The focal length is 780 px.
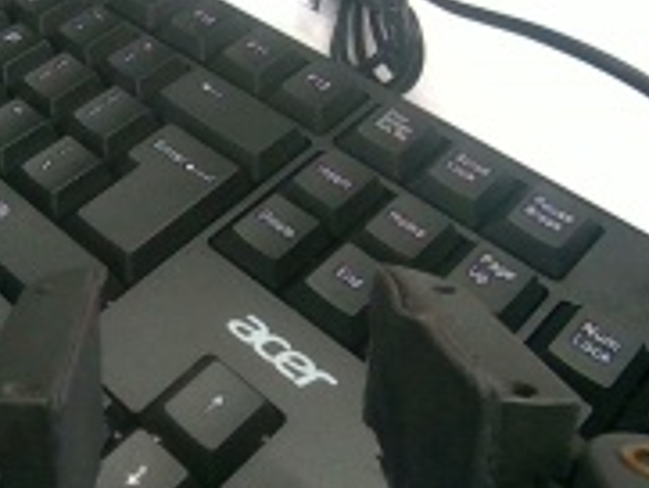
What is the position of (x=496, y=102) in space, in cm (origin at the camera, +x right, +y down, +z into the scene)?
(4.6, -3.9, 23.3)

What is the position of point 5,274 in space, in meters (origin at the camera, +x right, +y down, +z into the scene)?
(-0.063, 0.006, 0.147)

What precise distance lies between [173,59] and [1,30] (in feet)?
0.15

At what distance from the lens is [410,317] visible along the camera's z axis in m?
0.09

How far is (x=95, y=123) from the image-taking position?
17.3 cm

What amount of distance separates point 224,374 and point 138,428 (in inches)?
0.71

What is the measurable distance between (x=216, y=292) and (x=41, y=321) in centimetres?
7.2

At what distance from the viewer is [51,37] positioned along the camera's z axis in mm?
196

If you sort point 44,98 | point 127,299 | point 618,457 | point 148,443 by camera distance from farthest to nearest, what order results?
point 44,98, point 127,299, point 148,443, point 618,457

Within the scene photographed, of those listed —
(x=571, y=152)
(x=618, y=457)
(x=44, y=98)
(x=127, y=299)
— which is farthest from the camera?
(x=571, y=152)

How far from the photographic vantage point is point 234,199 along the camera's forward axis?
0.17 metres

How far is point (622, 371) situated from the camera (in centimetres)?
14.9

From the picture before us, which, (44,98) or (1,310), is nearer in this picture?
(1,310)

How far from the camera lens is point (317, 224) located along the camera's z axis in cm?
16.2

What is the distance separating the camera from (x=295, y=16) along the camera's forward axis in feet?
0.82

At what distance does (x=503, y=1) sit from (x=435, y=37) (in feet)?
0.11

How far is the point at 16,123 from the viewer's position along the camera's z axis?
0.561ft

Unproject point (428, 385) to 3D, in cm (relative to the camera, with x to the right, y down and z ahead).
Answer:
(1.0, 1.5, 8.4)

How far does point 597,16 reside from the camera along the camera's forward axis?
0.884 feet

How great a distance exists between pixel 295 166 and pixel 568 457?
0.11 meters

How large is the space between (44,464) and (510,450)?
42mm

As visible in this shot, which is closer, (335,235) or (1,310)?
(1,310)
